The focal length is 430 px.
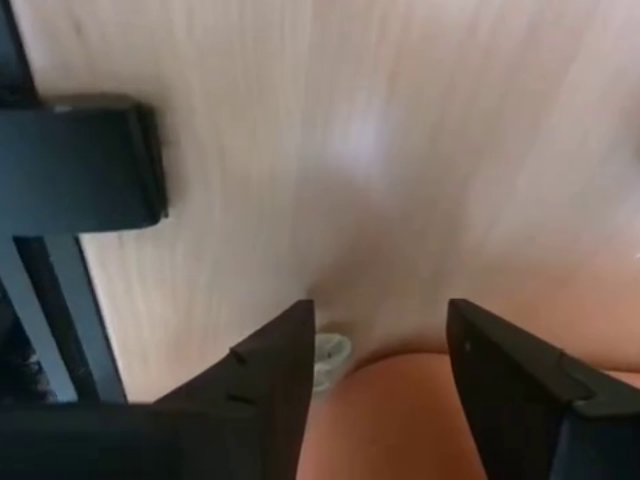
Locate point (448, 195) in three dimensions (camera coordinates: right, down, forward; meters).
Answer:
(0.029, -0.010, 0.096)

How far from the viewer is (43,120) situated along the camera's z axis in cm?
7.2

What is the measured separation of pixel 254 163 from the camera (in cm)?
8.8

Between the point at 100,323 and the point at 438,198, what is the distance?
0.303 feet

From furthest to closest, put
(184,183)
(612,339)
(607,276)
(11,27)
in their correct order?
(612,339), (607,276), (184,183), (11,27)

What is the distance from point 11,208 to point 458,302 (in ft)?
0.306

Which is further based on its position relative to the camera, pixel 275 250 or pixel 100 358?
pixel 100 358

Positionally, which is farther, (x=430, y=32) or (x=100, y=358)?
(x=100, y=358)

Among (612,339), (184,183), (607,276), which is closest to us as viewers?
(184,183)

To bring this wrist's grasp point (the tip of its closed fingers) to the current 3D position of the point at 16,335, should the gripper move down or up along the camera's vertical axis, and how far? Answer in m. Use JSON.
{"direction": "down", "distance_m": 0.041}

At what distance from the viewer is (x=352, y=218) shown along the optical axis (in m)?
0.098

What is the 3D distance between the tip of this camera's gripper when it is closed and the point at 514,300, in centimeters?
4.2

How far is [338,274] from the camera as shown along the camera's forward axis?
0.358ft

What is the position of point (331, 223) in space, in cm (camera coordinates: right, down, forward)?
(0.3, -0.4, 9.9)

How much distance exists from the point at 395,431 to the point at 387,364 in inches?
0.90

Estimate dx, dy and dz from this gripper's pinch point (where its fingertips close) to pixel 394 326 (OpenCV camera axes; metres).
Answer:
(0.007, 0.006, 0.016)

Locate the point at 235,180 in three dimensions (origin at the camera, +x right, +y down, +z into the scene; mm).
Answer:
(-17, -12, 90)

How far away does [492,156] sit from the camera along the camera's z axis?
0.090 metres

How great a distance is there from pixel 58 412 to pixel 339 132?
6.5cm

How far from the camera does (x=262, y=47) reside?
7.3 centimetres

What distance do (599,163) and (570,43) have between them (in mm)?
30

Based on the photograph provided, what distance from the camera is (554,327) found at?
13.0 centimetres

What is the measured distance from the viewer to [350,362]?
133 mm

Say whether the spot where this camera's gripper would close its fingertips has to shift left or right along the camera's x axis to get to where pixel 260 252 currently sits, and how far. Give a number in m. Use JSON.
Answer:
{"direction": "left", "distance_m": 0.029}

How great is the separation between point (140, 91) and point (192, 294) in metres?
0.052

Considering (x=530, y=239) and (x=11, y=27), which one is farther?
(x=530, y=239)

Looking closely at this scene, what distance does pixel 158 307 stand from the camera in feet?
0.370
